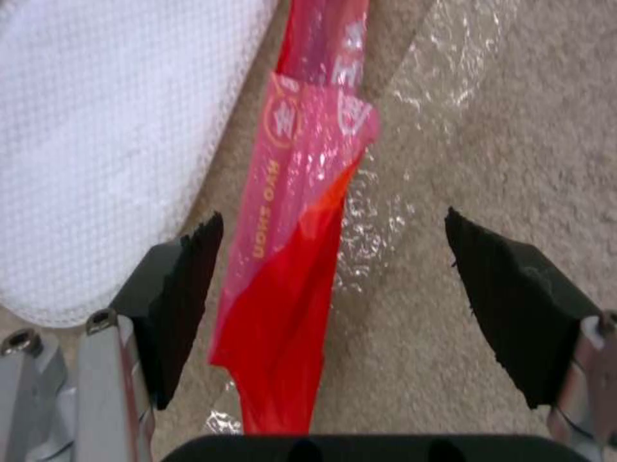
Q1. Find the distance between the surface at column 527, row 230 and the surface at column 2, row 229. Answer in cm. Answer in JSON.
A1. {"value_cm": 26.5}

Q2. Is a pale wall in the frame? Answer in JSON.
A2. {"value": false}

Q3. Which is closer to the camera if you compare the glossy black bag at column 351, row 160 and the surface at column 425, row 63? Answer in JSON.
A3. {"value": null}

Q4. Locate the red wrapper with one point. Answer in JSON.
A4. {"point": [289, 270]}

